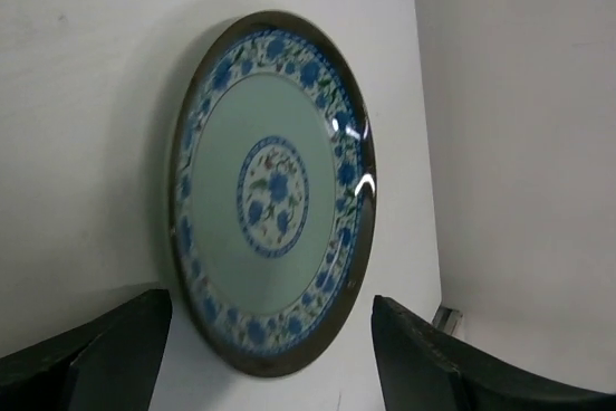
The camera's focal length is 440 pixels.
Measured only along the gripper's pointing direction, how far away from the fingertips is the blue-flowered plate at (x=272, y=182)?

Looks like 2.6 in.

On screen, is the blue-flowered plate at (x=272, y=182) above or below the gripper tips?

The blue-flowered plate at (x=272, y=182) appears above the gripper tips in the camera image.

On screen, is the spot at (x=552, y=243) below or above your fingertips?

In the photo, the spot at (x=552, y=243) is above the fingertips.

